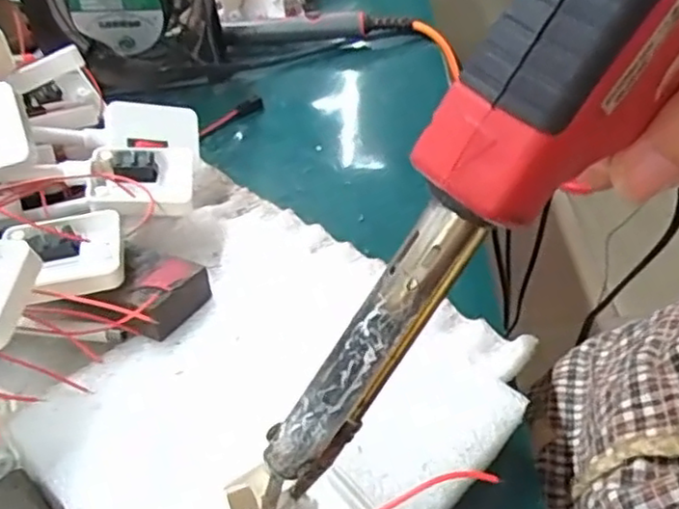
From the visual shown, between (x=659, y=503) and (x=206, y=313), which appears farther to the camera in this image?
(x=206, y=313)

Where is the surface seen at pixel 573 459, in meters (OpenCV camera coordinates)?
(0.113, 0.099, 0.333)

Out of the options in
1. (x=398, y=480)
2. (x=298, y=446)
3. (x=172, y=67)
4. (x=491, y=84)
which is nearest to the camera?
(x=491, y=84)

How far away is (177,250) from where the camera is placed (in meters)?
0.336

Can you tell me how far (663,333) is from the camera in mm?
321

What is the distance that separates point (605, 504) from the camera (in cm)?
26.1

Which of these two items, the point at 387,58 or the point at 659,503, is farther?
the point at 387,58

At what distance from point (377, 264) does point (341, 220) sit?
50 mm

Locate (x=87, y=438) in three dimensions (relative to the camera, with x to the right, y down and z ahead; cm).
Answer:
(-8.8, 6.4, 24.0)

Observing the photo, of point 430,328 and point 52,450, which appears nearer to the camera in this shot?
point 52,450

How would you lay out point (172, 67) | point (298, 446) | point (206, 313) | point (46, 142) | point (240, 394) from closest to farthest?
point (298, 446) → point (240, 394) → point (206, 313) → point (46, 142) → point (172, 67)

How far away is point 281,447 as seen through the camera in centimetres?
17.9

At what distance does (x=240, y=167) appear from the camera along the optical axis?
406 mm

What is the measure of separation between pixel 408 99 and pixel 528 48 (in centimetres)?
36.0

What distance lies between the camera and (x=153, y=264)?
289 mm

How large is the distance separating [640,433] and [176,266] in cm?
20.1

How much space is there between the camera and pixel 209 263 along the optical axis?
1.082 feet

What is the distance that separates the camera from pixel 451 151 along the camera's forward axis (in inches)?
5.88

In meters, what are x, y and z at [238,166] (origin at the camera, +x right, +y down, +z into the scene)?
(-0.060, -0.052, 0.407)

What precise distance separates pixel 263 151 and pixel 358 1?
0.802ft

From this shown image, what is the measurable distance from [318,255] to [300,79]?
209mm

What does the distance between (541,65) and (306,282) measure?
0.640ft

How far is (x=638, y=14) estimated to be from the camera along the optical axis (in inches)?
5.26
